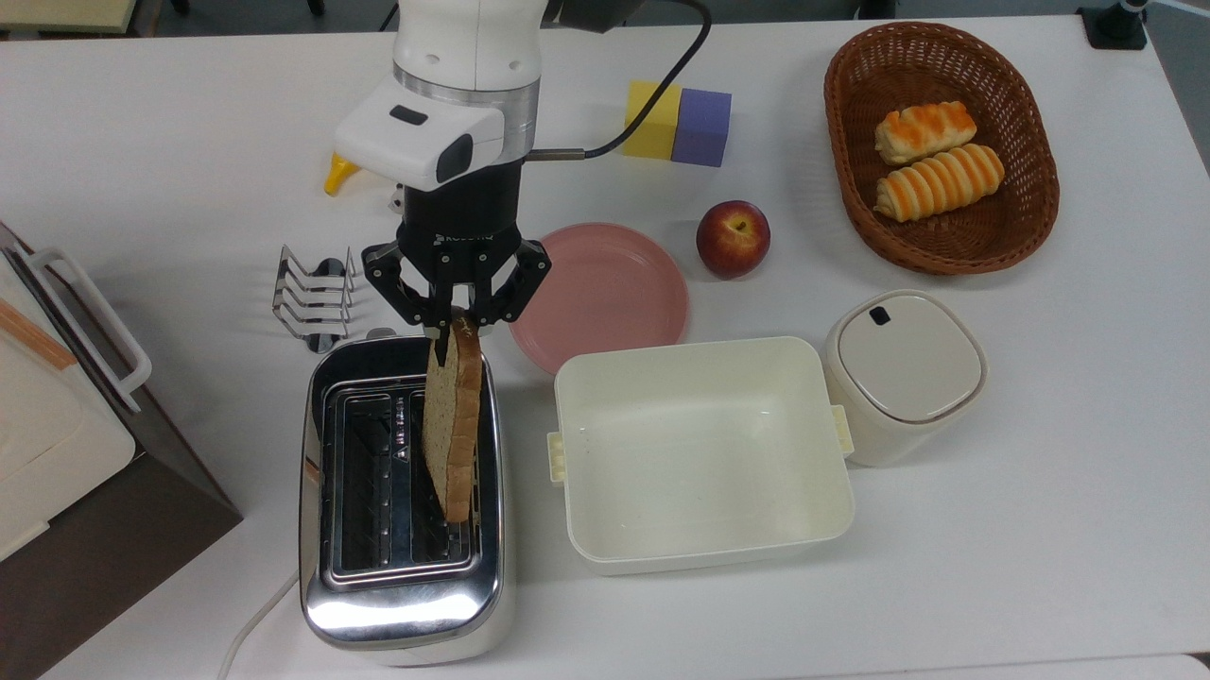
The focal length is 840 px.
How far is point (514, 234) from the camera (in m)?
0.578
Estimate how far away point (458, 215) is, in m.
0.527
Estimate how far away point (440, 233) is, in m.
0.536
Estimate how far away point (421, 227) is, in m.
0.540
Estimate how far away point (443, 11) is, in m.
0.449
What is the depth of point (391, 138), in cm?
45.7
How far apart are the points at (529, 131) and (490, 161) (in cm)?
3.1
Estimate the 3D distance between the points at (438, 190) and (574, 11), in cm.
15.1
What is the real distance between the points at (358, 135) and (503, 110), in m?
0.083
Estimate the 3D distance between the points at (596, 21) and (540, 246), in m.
0.158
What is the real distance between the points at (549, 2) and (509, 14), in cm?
9.6
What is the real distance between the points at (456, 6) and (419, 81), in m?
0.050
